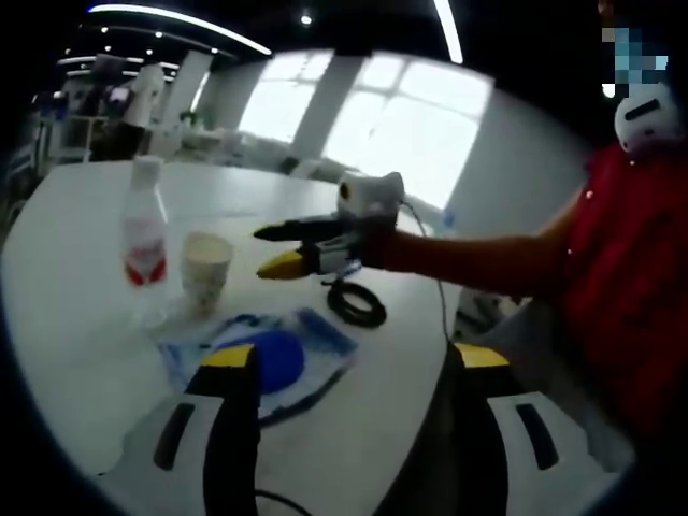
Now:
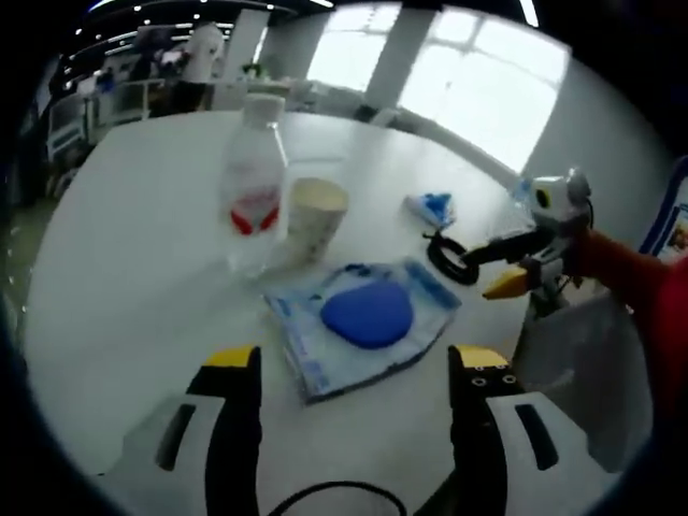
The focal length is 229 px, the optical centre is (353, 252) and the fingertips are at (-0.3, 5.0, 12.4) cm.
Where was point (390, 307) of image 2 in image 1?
[280, 354]
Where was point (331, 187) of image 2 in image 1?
[216, 240]
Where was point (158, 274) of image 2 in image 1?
[80, 318]
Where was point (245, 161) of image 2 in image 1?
[133, 218]
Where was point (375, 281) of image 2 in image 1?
[265, 330]
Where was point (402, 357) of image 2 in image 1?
[291, 401]
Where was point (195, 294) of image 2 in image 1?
[106, 338]
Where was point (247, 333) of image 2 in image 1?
[148, 378]
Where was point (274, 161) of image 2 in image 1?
[157, 218]
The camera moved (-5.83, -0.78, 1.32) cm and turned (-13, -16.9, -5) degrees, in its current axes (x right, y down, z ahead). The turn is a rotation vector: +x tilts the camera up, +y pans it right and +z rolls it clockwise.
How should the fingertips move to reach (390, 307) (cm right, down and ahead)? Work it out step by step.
Match in image 1: (280, 354)
Lens distortion: too large to triangulate
Depth by eye: about 24.2 cm
Right of the camera: about 4.1 cm
Down from the camera: about 6.1 cm
From the fingertips = (right, down, depth) - fingertips = (4.1, 6.1, 24.2) - (-0.3, 5.0, 12.4) = (4.4, 1.1, 11.8) cm
Would closing now pinch that exact spot? no
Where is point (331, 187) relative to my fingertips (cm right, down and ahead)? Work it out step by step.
Match in image 1: (216, 240)
Lens distortion: too large to triangulate
Depth by eye: about 26.4 cm
Right of the camera: about -2.6 cm
Down from the camera: about -7.7 cm
From the fingertips = (right, down, depth) - fingertips = (-2.6, -7.7, 26.4) - (-0.3, 5.0, 12.4) = (-2.3, -12.7, 14.0) cm
Would closing now pinch that exact spot? no
